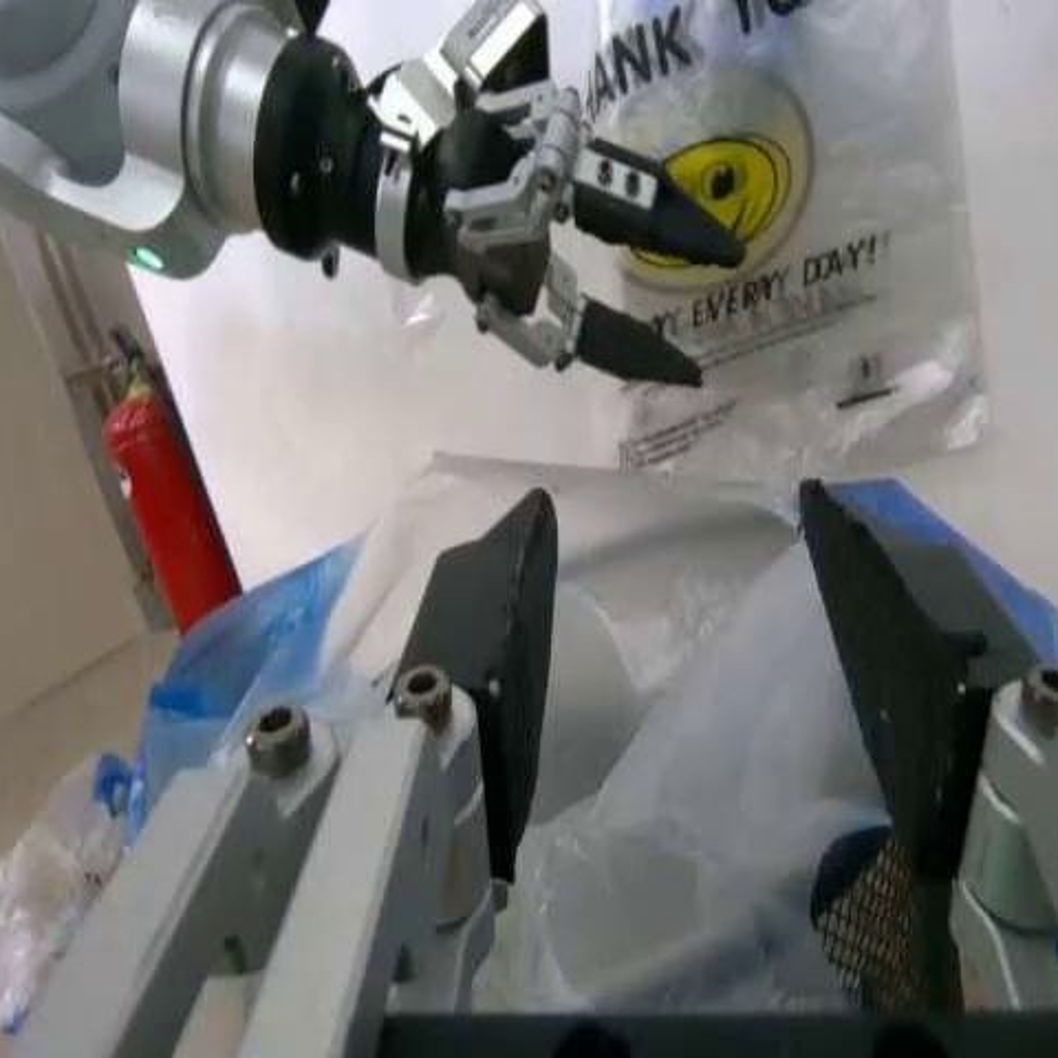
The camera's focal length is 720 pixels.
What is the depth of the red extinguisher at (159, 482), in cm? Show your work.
Real size ≈ 10.3 cm
Opposite edges: (126, 495), (194, 469)
Size in the image = sqrt((194 - 126)^2 + (495 - 469)^2) = 73 px
Depth = focal length * real size / size in the image = 720 * 10.3 / 73 = 101.6 cm
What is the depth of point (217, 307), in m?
0.832
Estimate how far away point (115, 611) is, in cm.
215.2
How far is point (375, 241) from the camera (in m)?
0.298
